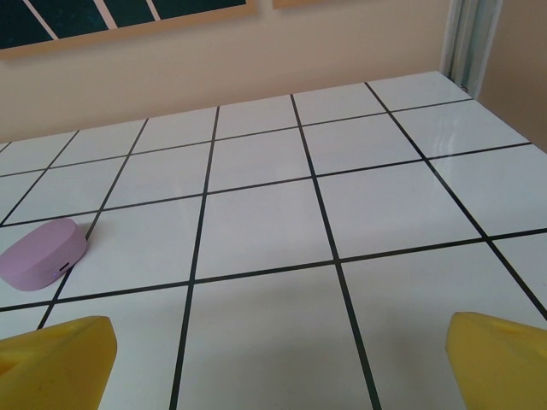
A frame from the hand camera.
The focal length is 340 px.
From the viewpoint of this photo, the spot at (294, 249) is 240 millimeters away.
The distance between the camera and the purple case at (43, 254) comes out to 240 millimeters.
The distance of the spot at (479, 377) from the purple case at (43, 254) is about 267 millimeters.
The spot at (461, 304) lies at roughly 189 millimeters from the camera.
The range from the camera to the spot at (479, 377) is 80 millimeters.
